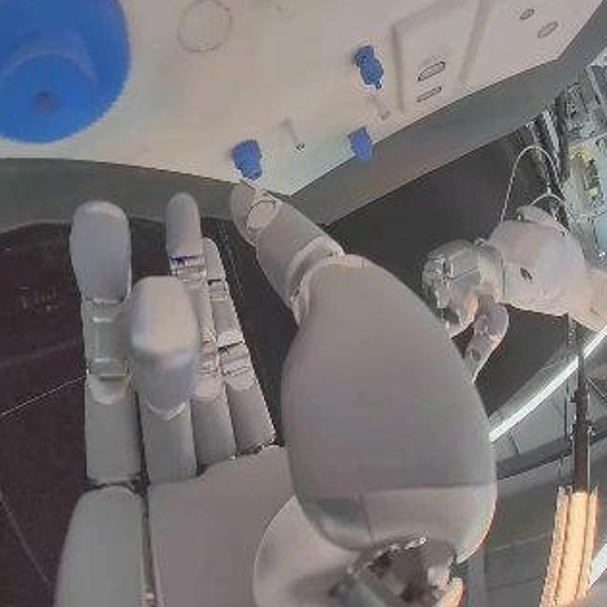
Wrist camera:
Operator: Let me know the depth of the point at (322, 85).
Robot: Roughly 15.1 cm.
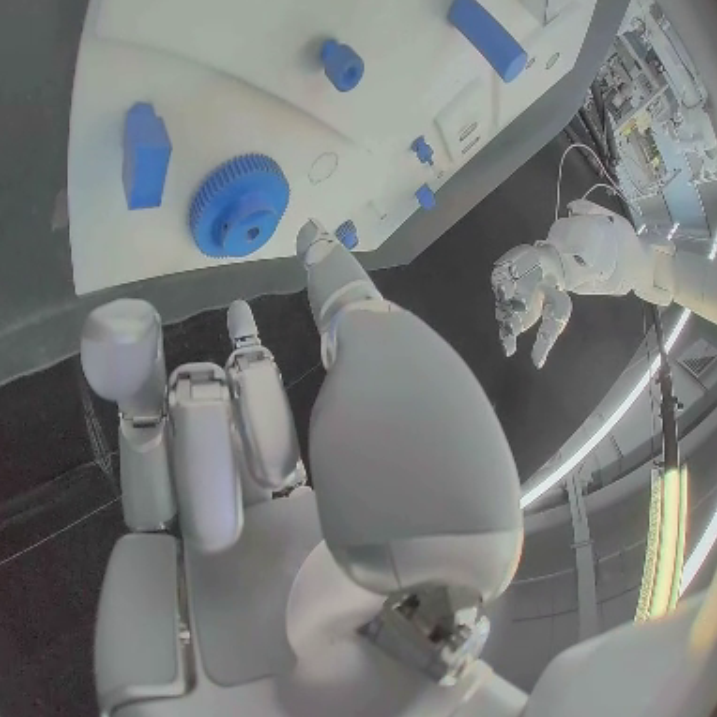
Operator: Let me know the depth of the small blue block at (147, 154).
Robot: Roughly 4.7 cm.
